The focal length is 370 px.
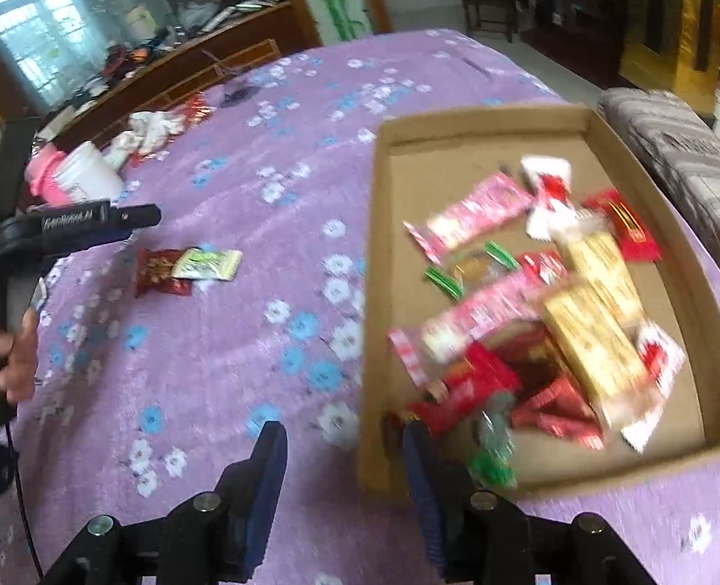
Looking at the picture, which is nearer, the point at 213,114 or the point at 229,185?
the point at 229,185

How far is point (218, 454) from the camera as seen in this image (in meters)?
0.204

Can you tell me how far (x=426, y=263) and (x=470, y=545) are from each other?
0.202 m

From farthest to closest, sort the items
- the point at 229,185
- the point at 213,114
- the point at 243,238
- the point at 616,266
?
the point at 213,114 > the point at 229,185 > the point at 243,238 > the point at 616,266

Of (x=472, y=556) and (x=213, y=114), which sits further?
(x=213, y=114)

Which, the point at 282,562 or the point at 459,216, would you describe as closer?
the point at 282,562

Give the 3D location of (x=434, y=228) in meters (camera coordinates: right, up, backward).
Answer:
(0.051, 0.044, -0.247)

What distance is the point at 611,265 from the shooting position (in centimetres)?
18.9

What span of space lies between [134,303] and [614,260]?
401mm

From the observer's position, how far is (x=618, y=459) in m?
0.141

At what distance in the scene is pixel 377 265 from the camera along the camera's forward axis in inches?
9.09

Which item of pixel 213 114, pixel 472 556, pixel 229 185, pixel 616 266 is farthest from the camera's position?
pixel 213 114

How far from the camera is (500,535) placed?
6.1 cm

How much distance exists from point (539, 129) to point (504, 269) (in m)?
0.180

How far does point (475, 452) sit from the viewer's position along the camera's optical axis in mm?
161

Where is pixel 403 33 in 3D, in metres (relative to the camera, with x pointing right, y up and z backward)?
(0.092, 0.527, -0.604)

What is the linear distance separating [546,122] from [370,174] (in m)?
0.178

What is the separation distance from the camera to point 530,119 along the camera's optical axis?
0.945 feet

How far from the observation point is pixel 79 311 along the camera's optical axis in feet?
1.115

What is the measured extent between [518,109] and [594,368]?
0.803 ft

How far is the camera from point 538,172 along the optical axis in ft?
0.816

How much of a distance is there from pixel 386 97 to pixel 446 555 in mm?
483

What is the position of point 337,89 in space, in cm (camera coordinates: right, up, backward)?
(-2.9, 30.1, -48.4)
